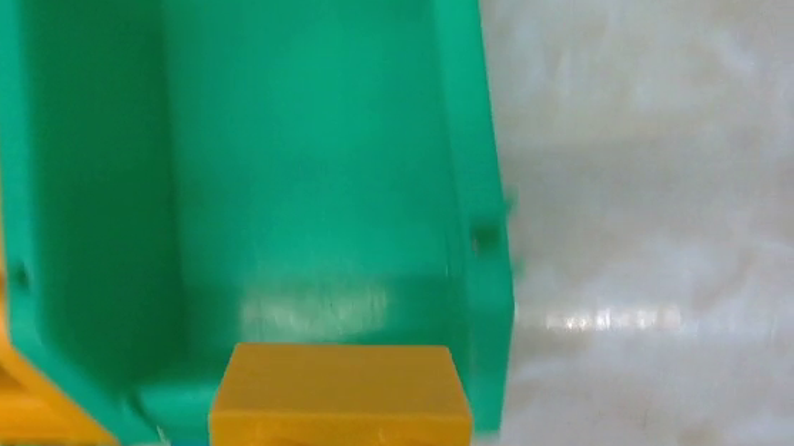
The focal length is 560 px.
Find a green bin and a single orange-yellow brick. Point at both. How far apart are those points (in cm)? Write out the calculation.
Green bin: pixel (238, 188), depth ≈ 20.7 cm
Single orange-yellow brick: pixel (341, 409), depth ≈ 7.1 cm
Difference across the image ≈ 6.2 cm
Depth difference = 20.7 - 7.1 = 13.6 cm
Straight-line distance = sqrt(difference across the image^2 + depth difference^2) = sqrt(6.2^2 + 13.6^2) = 14.9 cm
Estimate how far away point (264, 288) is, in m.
0.206
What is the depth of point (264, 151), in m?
0.205
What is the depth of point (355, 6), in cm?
19.8
